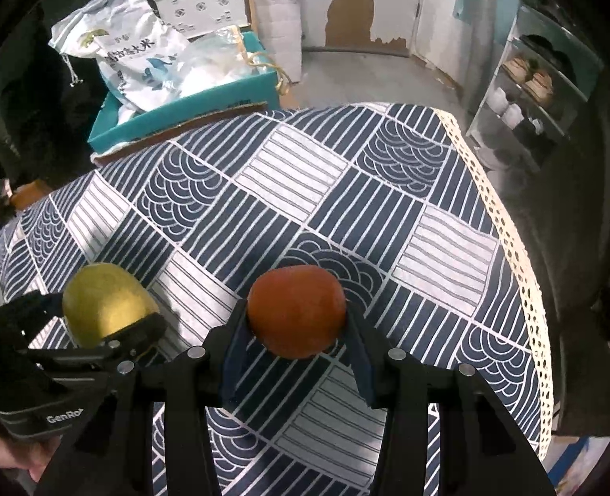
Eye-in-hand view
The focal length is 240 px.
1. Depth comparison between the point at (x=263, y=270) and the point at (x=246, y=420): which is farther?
The point at (x=263, y=270)
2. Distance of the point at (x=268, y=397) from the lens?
13.8cm
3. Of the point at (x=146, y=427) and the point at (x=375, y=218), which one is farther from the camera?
The point at (x=375, y=218)
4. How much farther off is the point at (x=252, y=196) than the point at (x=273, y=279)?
8.7cm
